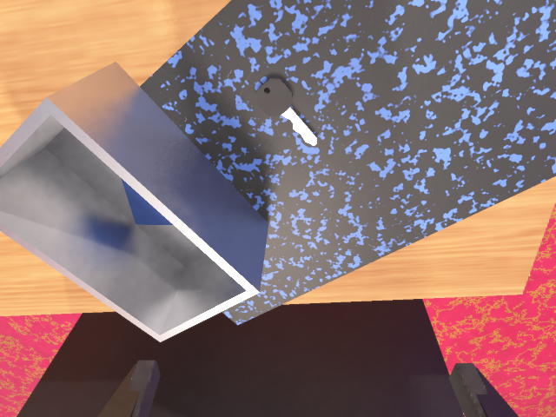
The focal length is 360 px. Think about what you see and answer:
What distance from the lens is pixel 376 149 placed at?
0.260 meters

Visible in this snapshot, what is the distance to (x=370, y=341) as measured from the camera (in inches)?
26.18

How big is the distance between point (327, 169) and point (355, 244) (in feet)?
0.258

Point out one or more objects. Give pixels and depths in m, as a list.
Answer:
- key [282, 106]: 0.242 m
- bin [98, 216]: 0.281 m

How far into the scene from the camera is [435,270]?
0.322 metres

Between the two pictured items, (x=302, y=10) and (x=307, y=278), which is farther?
(x=307, y=278)

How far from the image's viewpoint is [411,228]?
29.8 cm

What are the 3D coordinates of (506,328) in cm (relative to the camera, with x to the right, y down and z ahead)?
(92.3, 48.7, 144.3)

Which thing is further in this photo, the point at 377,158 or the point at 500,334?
the point at 500,334

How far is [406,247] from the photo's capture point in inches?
12.17

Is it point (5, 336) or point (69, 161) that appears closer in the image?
point (69, 161)

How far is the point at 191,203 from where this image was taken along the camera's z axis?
226 millimetres

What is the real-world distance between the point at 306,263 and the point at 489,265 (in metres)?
0.162

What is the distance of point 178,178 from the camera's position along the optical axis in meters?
0.228

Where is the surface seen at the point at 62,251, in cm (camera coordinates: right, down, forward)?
(-14.6, 2.9, 24.2)

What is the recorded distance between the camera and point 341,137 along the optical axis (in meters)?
0.256

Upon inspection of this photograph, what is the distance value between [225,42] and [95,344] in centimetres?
73.4

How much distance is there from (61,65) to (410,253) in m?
0.304
